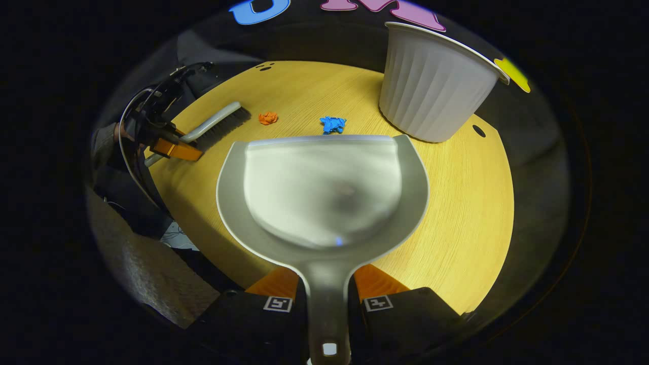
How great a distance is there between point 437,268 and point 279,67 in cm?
85.7

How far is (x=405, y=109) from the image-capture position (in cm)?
22.6

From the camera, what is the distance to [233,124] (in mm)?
294

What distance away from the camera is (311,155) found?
0.181m

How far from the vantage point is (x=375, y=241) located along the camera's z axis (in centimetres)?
13.5

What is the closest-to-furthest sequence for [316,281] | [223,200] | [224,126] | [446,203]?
[316,281], [223,200], [446,203], [224,126]

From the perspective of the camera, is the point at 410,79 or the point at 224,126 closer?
the point at 410,79

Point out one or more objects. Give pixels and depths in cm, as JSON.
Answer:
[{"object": "blue scrap", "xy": [332, 124], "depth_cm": 26.9}, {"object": "orange scrap", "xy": [268, 118], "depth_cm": 29.0}, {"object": "broom", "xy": [215, 124], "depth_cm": 25.7}]

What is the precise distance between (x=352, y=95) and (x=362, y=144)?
0.864ft

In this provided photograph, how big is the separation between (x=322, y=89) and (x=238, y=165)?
338 mm

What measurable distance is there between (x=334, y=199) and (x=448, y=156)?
265 mm

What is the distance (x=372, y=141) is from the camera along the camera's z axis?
178 millimetres

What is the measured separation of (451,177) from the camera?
0.232 metres

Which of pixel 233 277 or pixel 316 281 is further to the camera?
pixel 233 277

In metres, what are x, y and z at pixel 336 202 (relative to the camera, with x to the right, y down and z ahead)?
(0.011, 0.019, 0.167)

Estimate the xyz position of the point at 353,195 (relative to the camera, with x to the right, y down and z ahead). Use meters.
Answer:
(0.030, 0.011, 0.168)

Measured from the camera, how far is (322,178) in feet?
0.575

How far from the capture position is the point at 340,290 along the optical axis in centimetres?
8.7
